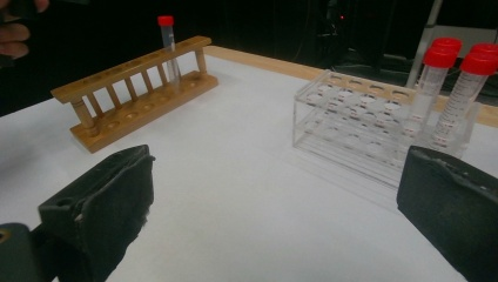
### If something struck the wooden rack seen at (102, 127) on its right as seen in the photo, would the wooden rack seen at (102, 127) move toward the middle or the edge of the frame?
The edge.

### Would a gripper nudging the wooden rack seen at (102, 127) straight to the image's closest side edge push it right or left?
Left.

